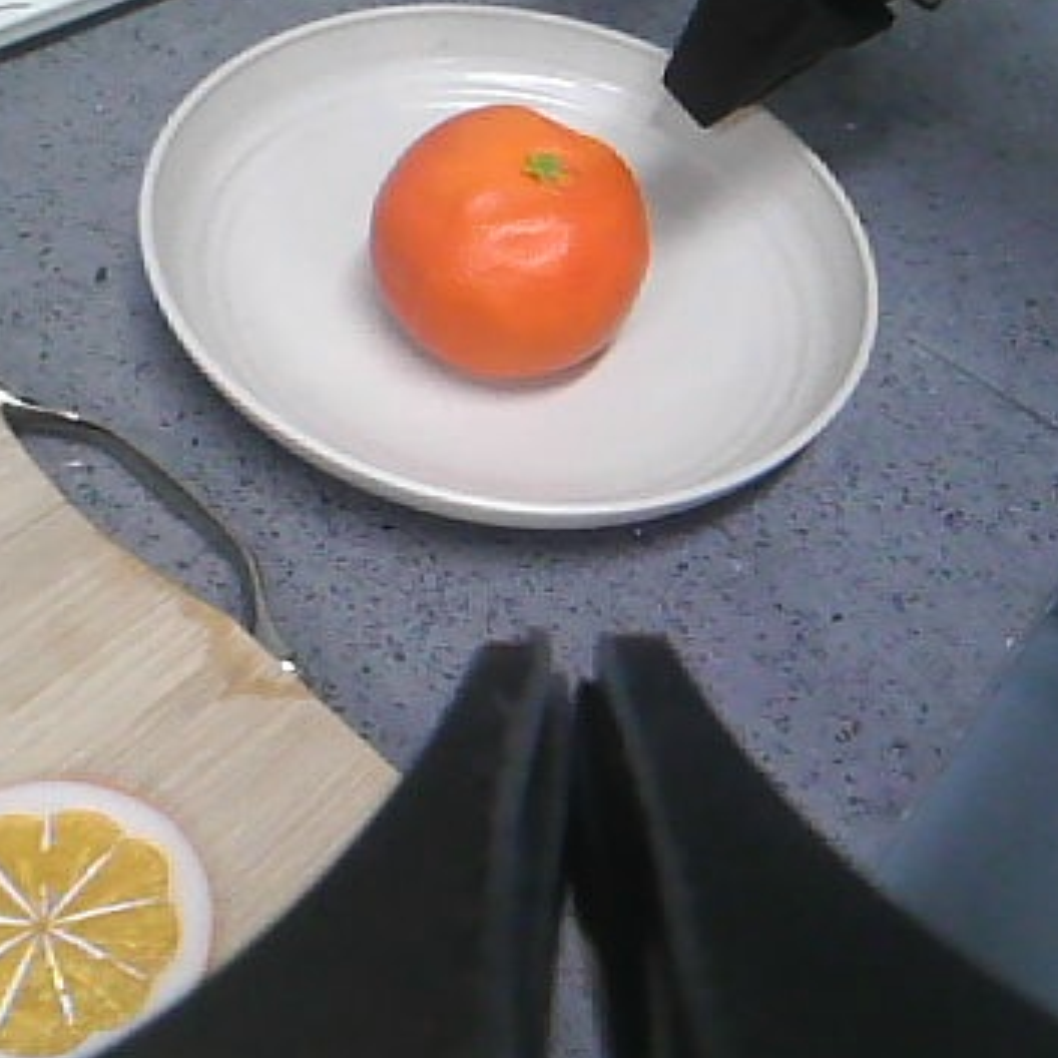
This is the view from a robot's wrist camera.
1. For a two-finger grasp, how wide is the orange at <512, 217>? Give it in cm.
6.9 centimetres
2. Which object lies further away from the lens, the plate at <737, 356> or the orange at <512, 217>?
The plate
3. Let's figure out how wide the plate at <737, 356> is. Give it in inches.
7.6 inches
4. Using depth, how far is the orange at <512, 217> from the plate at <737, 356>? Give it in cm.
8.9 centimetres
